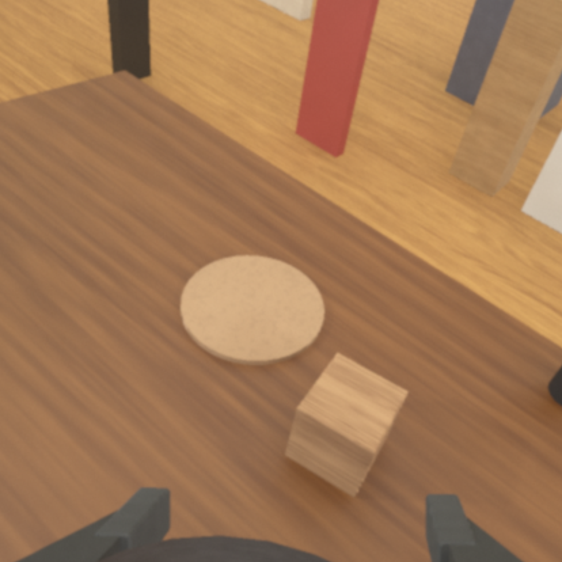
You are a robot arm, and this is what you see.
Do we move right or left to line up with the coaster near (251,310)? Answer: left
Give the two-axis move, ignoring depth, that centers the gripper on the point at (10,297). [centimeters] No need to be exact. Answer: left 18 cm, up 4 cm
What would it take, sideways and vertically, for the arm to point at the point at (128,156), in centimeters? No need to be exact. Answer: left 17 cm, up 14 cm
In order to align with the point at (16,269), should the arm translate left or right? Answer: left
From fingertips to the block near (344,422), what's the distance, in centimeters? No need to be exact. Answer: 11 cm
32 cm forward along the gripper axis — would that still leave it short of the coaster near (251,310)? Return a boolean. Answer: false
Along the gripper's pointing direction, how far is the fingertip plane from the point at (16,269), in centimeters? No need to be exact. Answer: 19 cm
